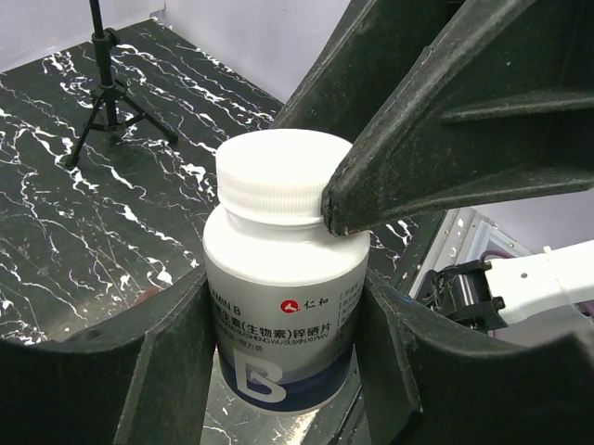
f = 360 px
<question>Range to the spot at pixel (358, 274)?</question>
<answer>10.2 cm</answer>
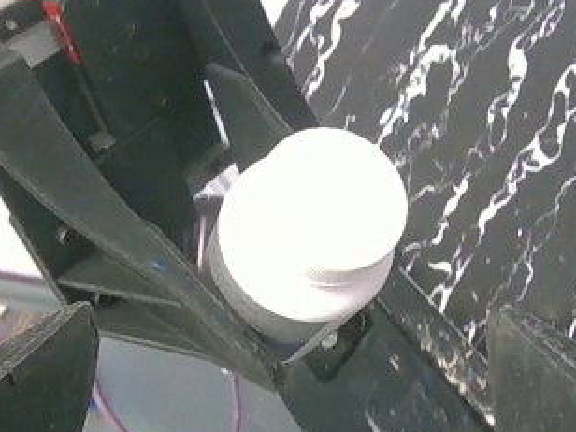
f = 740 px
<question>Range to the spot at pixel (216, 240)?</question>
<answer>21.1 cm</answer>
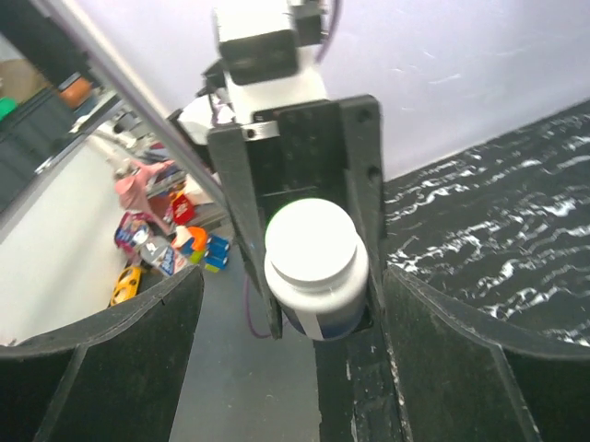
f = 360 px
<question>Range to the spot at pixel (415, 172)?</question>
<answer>80.0 cm</answer>
